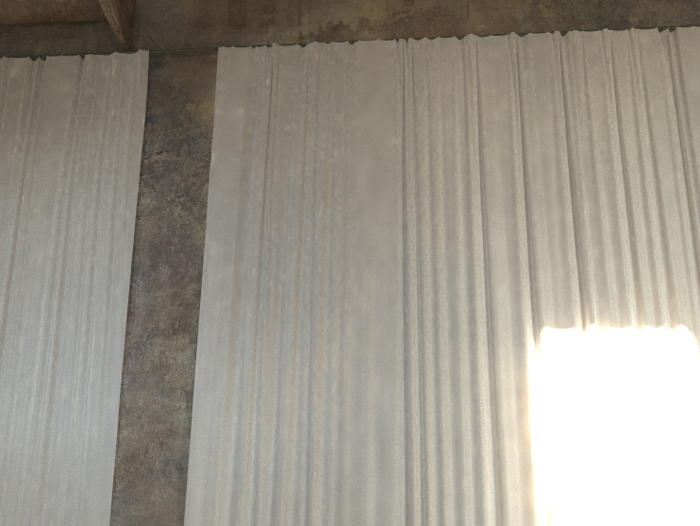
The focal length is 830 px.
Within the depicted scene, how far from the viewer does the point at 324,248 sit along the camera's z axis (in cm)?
1053

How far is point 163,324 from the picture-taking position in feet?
34.2

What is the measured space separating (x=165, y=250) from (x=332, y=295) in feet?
7.66

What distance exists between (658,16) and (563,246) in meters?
3.80

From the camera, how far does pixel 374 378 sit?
981 centimetres

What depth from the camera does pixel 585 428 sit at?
9.42m

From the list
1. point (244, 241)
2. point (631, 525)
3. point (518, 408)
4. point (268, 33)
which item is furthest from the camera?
point (268, 33)

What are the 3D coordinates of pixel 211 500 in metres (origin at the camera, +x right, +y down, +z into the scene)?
(-1.59, 2.72, 9.27)

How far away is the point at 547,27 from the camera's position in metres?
12.0

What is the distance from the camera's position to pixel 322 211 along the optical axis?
1073 centimetres

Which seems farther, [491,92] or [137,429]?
[491,92]

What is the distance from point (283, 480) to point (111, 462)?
2094 mm

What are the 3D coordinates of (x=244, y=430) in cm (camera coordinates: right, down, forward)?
(-124, 196, 956)

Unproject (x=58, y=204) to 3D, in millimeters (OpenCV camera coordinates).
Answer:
(-3836, -762, 11014)

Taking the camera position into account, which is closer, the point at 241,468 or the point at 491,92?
the point at 241,468

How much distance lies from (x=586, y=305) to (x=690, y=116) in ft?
9.76

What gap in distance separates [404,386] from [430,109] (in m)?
3.81

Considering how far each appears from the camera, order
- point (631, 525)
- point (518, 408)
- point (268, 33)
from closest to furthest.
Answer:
point (631, 525) < point (518, 408) < point (268, 33)

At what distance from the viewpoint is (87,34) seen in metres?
12.4

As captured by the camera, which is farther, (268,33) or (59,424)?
(268,33)

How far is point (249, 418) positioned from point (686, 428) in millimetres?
5027

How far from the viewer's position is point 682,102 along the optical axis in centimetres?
1118

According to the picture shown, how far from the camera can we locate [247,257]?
1063cm
